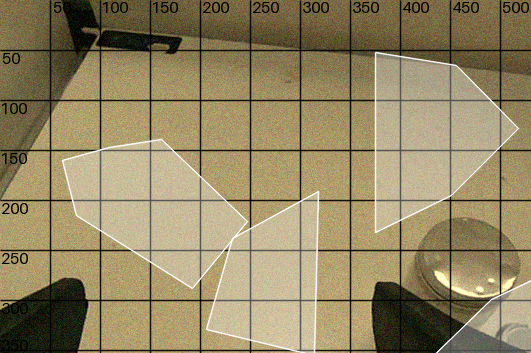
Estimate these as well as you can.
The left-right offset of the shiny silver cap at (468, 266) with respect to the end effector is 13.7 cm right.
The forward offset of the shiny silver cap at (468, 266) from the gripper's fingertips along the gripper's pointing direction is 9.7 cm.
